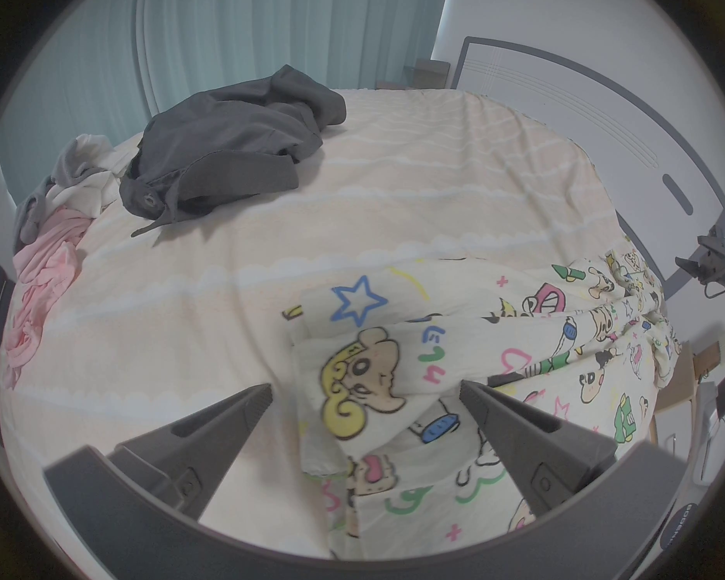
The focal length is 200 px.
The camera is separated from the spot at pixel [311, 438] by 77 mm.
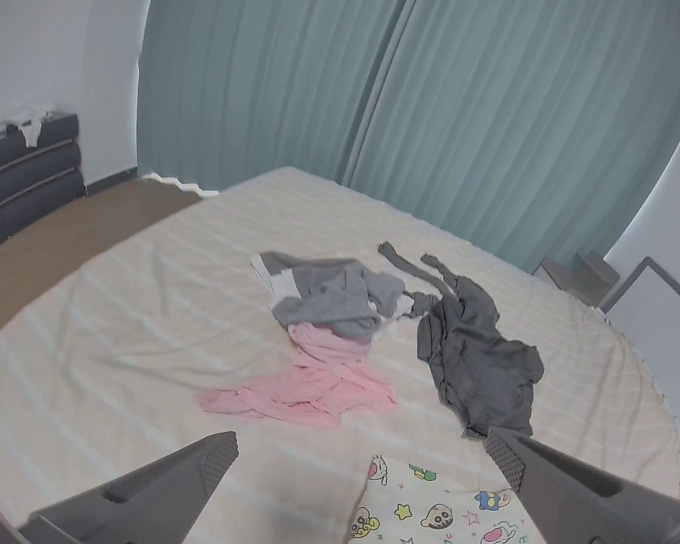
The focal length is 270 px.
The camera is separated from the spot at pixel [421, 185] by 1432 mm.
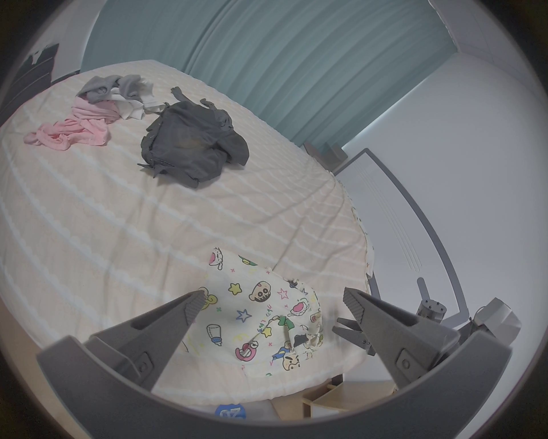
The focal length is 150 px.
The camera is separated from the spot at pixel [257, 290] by 264 mm.
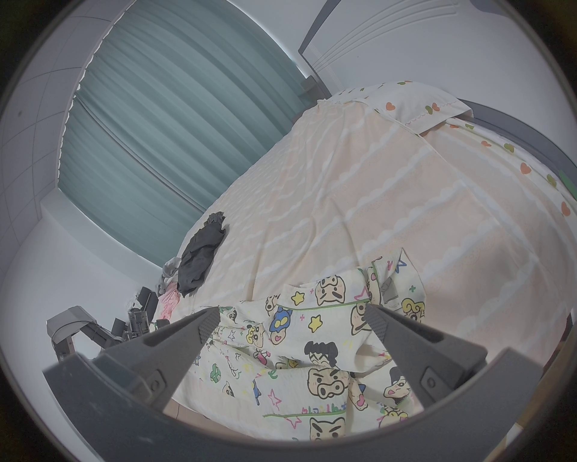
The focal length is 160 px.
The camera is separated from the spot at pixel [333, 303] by 177 mm.
